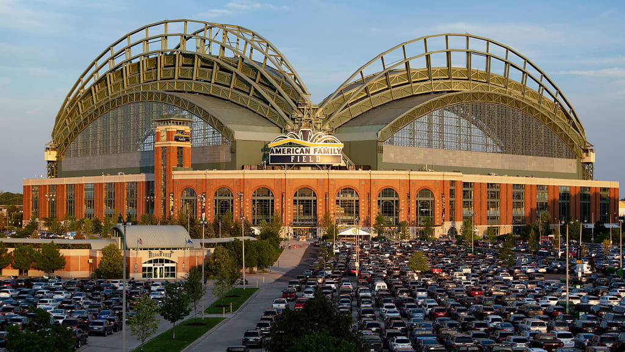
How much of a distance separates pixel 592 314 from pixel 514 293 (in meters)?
10.8

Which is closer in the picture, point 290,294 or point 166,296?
point 166,296

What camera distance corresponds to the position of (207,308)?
2734 inches

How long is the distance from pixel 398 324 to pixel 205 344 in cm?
1312

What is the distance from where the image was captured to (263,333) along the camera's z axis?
5162cm

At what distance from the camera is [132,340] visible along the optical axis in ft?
178

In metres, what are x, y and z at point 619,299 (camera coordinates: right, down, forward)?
(26.77, 10.77, 66.75)

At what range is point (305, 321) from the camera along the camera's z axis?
1597 inches

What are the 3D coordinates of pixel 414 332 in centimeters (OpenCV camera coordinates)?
(662, 1020, 4991)

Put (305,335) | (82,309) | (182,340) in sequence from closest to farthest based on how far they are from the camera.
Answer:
(305,335) → (182,340) → (82,309)

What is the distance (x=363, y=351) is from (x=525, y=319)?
19.4 m

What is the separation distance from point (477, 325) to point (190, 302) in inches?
1012

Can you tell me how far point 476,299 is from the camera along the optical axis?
2613 inches

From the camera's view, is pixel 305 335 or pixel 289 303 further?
pixel 289 303

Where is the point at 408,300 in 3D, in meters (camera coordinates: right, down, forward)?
(8.20, 10.60, 65.38)

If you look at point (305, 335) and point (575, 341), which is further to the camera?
point (575, 341)

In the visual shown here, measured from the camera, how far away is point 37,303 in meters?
66.4

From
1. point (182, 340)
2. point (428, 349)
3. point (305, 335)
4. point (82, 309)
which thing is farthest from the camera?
point (82, 309)

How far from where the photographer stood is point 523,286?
7569 cm

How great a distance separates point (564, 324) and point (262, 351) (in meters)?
20.5

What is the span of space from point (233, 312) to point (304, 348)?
3134 cm

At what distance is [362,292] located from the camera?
7112cm

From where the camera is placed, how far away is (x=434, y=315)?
59156mm
